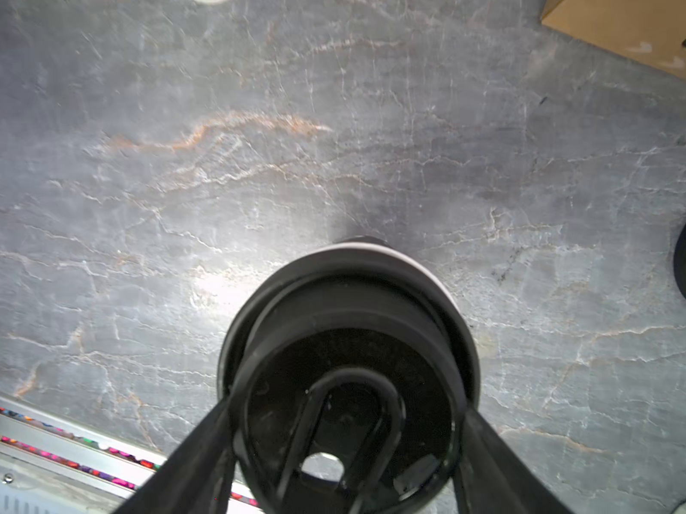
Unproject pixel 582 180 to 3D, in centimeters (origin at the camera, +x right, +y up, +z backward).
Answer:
(16.3, 4.9, -19.6)

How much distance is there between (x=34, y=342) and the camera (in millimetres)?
261

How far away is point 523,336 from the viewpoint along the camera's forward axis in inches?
8.71

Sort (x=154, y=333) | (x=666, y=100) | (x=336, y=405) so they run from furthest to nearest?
(x=154, y=333) → (x=666, y=100) → (x=336, y=405)

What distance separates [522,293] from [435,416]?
171 millimetres

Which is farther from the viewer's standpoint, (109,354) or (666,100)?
(109,354)

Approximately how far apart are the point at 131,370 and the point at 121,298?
63 millimetres

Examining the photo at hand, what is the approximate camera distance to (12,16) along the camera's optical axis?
0.678 ft

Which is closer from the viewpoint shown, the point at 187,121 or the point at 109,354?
the point at 187,121

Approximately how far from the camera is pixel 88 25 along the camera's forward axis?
0.666 ft

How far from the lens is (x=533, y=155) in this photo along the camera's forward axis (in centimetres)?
19.6

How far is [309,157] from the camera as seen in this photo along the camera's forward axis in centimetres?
20.8

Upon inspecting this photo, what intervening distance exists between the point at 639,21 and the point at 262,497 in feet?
0.867

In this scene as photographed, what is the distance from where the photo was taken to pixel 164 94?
0.683 feet

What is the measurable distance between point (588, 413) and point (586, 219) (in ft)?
0.469

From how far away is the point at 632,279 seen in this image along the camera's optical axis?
20.7 cm

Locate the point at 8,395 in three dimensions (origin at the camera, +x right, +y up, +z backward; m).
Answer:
(-0.317, -0.123, -0.275)

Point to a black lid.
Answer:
(348, 338)
